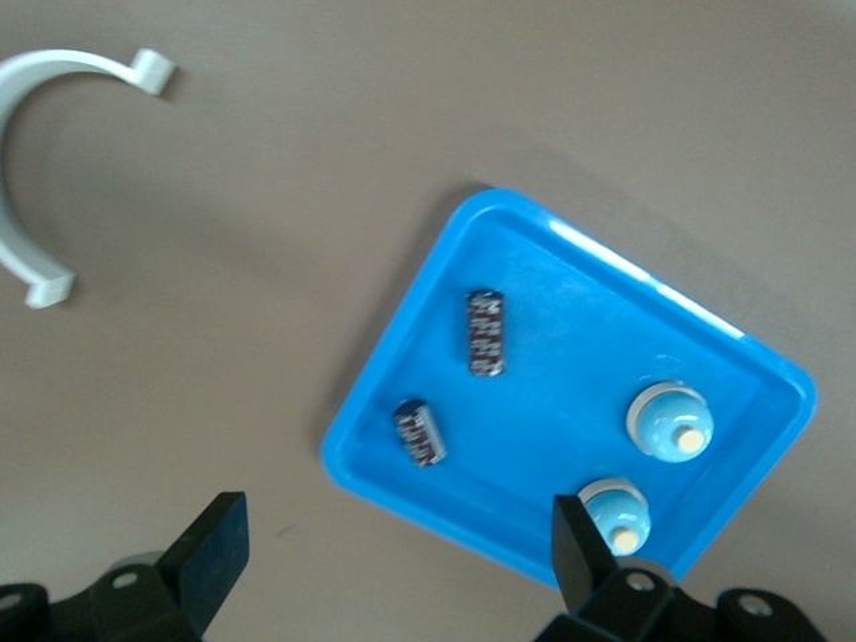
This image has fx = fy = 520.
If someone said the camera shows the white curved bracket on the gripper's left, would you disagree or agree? agree
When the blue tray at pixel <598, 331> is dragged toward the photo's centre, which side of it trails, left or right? right
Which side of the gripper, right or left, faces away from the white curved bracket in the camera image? right
